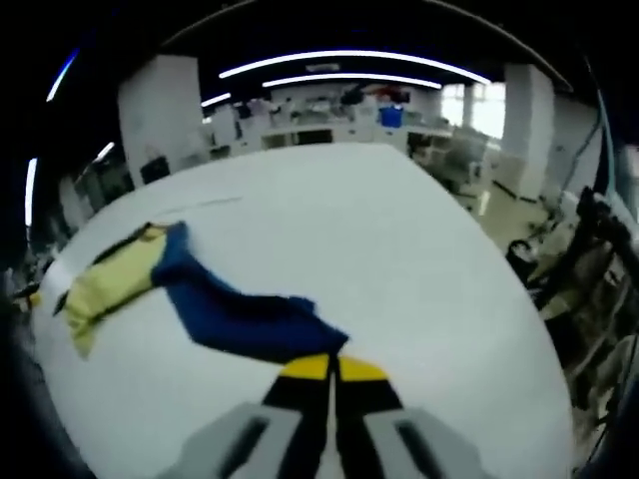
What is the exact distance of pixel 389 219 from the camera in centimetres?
29.9

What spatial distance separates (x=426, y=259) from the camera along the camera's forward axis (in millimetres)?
224

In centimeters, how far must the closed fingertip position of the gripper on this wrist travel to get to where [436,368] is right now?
7.8

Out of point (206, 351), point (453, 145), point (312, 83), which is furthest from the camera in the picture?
point (312, 83)

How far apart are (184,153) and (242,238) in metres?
2.957

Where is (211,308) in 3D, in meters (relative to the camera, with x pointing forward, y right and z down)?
(0.179, -0.114, 0.049)

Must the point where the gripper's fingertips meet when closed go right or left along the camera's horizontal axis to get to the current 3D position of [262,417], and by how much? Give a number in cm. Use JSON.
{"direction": "left", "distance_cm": 3.4}

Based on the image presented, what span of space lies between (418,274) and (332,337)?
0.125 meters

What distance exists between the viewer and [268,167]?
2.018 feet

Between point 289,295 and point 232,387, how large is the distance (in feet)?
0.337

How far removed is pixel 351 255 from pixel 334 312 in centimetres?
8.0

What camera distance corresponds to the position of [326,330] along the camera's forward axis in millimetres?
136

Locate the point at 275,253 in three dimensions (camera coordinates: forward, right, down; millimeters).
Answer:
(253, -65, -6)

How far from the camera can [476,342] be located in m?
0.138

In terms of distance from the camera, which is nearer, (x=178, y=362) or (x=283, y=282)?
(x=178, y=362)

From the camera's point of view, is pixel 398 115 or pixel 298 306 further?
pixel 398 115

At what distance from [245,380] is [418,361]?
135mm

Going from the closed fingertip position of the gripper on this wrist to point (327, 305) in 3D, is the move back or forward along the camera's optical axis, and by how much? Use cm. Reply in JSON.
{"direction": "forward", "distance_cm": 6.0}

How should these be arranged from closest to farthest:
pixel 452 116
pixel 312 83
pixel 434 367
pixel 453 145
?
pixel 434 367 → pixel 453 145 → pixel 452 116 → pixel 312 83

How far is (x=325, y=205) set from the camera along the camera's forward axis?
347 mm

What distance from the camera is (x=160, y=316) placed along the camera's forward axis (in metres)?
0.180

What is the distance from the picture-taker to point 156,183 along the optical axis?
0.890 metres

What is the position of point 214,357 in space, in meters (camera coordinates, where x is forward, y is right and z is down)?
(0.148, -0.098, 0.086)

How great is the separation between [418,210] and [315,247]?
7.55 inches

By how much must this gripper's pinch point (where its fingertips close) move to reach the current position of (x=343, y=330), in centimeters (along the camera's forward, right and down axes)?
(3.9, 0.2, 0.4)

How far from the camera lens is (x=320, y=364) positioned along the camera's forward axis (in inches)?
3.95

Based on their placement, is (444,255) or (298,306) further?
(444,255)
